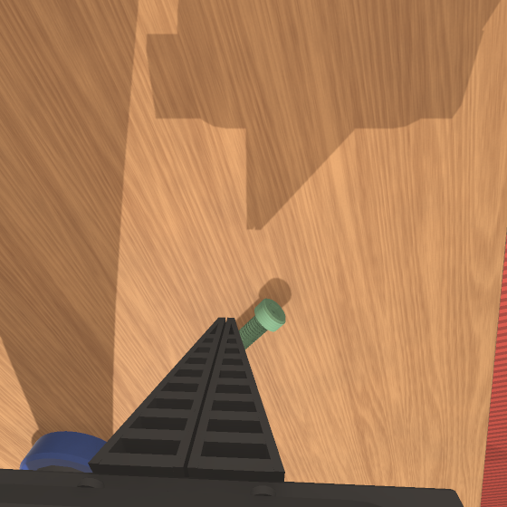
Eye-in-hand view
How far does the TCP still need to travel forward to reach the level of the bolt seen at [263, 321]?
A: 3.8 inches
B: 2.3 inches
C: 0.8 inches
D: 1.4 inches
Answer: C
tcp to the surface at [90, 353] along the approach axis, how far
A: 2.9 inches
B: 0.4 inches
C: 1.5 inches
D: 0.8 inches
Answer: C
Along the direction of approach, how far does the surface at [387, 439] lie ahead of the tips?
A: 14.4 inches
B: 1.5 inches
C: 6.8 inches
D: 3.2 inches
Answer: B
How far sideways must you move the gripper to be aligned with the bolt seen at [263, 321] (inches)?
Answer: Right by 0.7 inches.
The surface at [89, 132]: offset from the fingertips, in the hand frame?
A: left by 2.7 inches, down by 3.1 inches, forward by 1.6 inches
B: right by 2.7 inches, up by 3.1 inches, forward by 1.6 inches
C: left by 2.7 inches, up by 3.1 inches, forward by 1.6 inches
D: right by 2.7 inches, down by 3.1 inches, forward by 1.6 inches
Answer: C
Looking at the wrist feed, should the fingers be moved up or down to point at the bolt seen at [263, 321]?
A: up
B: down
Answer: B
